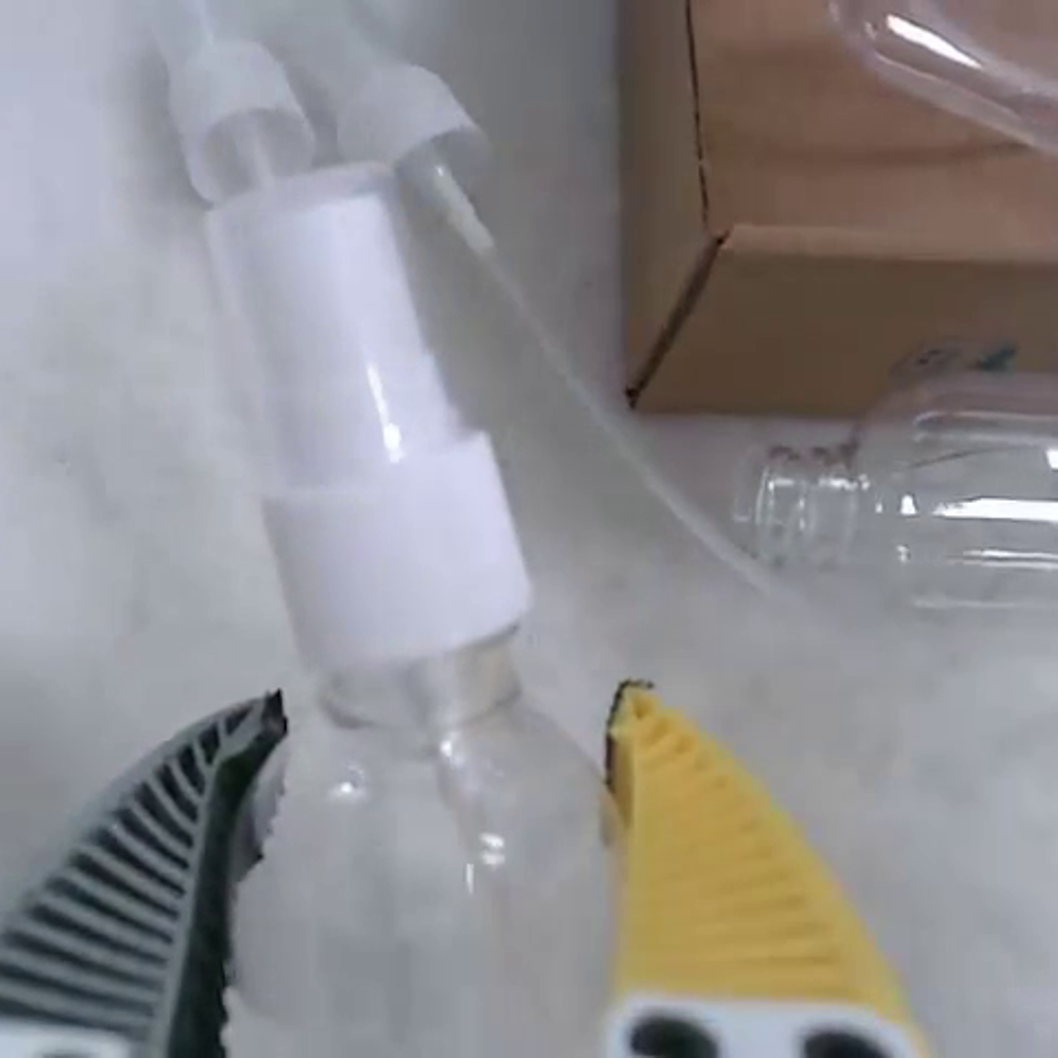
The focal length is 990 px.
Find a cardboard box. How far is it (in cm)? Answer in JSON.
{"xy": [838, 241], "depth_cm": 13.5}
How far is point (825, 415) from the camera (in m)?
0.18
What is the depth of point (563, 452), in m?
0.18
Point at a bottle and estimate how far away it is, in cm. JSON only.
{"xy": [951, 501], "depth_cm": 17.2}
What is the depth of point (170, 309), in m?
0.19
